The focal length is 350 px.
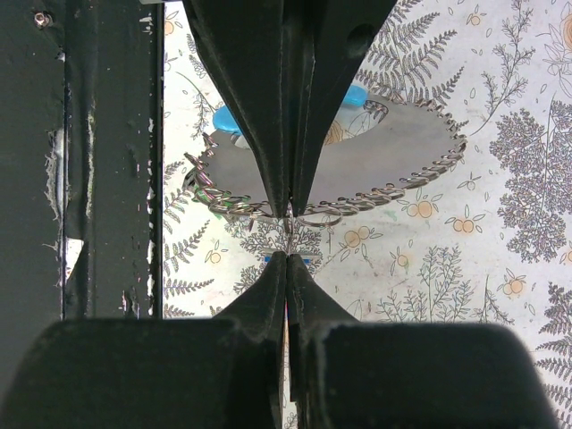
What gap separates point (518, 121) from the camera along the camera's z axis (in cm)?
27.1

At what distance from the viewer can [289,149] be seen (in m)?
0.12

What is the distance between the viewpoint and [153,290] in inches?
9.81

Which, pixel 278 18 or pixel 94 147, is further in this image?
pixel 94 147

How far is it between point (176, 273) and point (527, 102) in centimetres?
29.9

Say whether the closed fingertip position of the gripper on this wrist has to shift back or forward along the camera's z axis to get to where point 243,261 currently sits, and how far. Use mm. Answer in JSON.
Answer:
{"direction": "forward", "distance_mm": 105}

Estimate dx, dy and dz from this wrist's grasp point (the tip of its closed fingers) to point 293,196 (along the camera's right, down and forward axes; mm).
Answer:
(2, -27, -14)

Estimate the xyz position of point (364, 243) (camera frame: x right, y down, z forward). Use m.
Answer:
(0.056, 0.019, 0.260)

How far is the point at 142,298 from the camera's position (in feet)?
0.81

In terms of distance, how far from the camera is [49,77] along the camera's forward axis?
245 millimetres

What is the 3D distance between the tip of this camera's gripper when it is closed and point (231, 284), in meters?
0.12

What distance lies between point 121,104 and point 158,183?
0.209 ft

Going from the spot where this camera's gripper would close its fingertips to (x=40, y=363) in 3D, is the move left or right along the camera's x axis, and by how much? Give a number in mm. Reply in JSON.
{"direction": "left", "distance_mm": 22}

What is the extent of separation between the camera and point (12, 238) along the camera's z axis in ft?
0.79

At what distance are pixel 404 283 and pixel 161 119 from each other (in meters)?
0.22

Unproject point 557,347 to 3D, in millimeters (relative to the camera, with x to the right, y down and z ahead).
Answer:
(208, 100, 268)

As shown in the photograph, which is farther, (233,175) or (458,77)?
(458,77)

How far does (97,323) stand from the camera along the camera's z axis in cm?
3.4

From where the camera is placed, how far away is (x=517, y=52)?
0.895 feet

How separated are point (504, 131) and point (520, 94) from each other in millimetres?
33

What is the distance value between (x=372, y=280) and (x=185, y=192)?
15.1 cm

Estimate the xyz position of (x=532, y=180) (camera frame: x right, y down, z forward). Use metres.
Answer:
(0.190, -0.030, 0.271)

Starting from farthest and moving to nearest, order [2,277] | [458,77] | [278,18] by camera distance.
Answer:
[458,77], [2,277], [278,18]

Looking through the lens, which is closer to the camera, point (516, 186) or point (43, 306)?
point (43, 306)

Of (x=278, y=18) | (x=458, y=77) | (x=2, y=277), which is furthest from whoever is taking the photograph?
(x=458, y=77)

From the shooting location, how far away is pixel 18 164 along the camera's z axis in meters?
0.24

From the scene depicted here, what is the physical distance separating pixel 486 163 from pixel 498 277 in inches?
3.49
